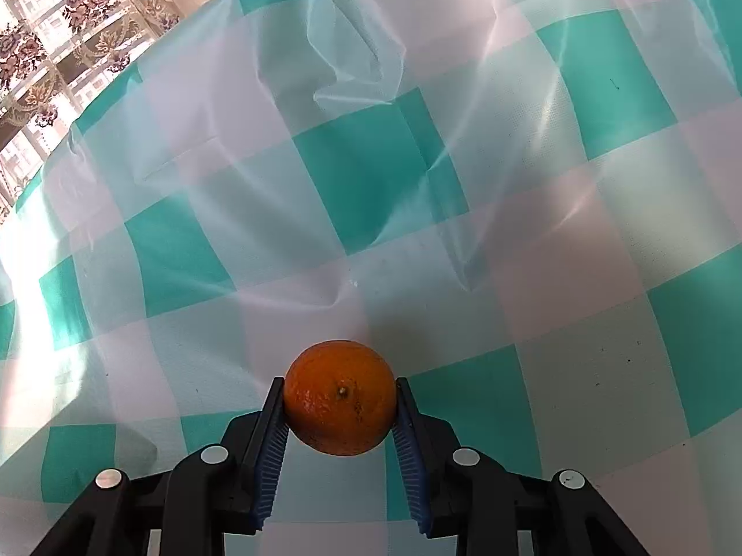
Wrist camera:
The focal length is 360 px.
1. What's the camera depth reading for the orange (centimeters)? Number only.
10.6
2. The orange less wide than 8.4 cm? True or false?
true
